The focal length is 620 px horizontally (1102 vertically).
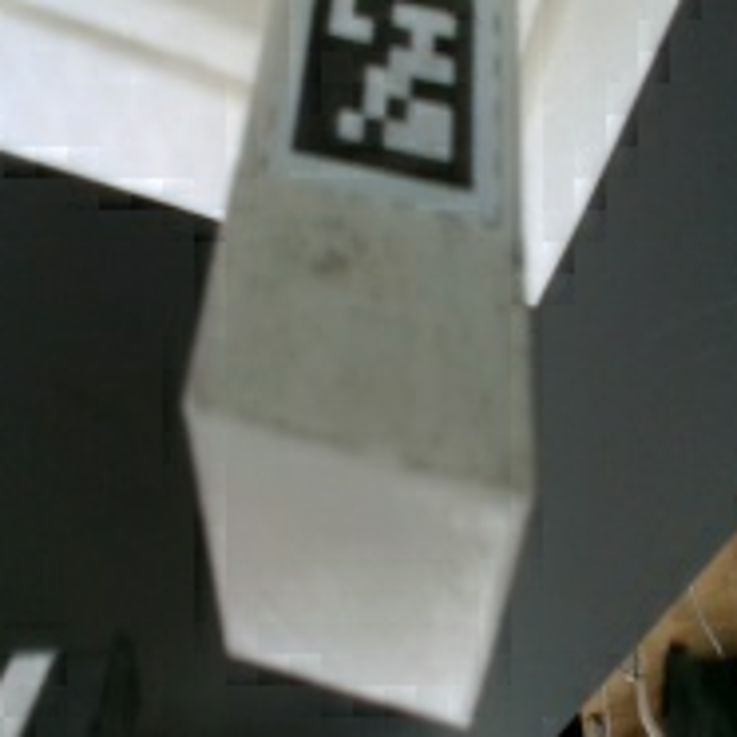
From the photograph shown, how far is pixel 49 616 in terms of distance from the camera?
0.982 ft

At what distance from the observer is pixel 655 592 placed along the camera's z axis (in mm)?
301

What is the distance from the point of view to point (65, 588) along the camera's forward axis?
0.286 m

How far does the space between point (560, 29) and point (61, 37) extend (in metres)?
0.097

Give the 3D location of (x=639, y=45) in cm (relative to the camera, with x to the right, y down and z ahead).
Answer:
(5.3, -3.5, 12.3)

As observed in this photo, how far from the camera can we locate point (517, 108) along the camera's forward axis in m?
0.075

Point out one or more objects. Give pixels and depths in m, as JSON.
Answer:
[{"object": "tag", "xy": [406, 65], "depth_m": 0.076}]

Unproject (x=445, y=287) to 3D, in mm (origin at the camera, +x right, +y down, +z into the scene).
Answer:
(8, -5, 63)

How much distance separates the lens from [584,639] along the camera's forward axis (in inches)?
12.75

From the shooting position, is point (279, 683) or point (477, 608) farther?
point (279, 683)

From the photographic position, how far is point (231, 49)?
124 mm

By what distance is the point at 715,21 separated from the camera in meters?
0.155

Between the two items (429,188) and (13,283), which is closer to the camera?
(429,188)

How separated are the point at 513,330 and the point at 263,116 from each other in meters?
0.031

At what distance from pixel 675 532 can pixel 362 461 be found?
26.0cm

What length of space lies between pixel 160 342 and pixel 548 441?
14.2 centimetres

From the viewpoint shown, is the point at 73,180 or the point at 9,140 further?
the point at 73,180

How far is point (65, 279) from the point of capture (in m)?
0.192
